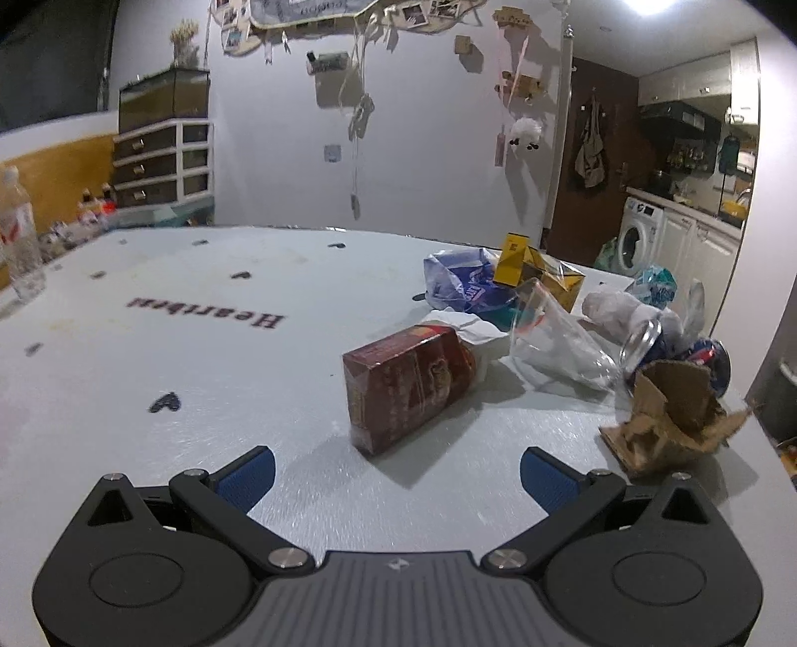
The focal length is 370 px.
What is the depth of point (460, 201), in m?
1.047
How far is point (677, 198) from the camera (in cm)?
200.2
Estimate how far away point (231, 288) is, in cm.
41.2
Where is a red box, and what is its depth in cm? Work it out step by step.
Position in the image: (409, 391)
Edge pixels: (387, 336), (423, 425)
Span in the image = sqrt((423 - 387)^2 + (425 - 336)^2) = 96 px
Physical span ≈ 6.0 cm
Distance from the camera = focal length * physical span / span in the image = 370 * 6.0 / 96 = 23.1 cm
